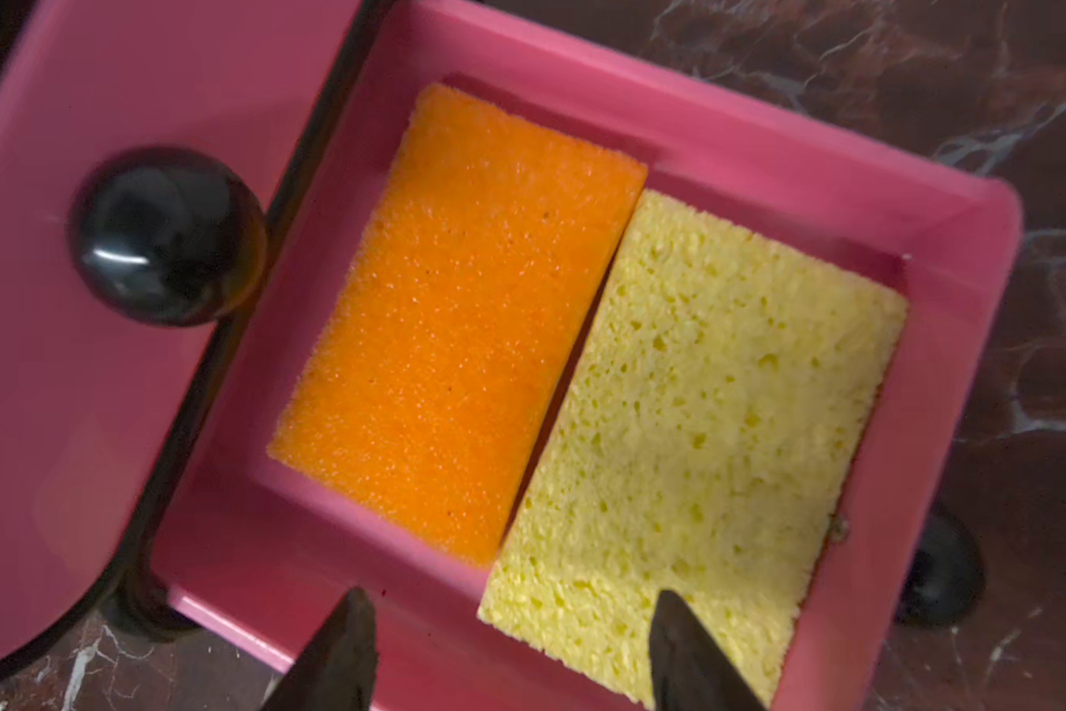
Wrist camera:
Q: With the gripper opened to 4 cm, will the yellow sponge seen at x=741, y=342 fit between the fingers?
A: No
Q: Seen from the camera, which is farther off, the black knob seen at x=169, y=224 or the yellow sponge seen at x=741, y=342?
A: The yellow sponge
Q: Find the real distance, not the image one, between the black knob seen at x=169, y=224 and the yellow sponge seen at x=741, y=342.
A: 13.5 cm
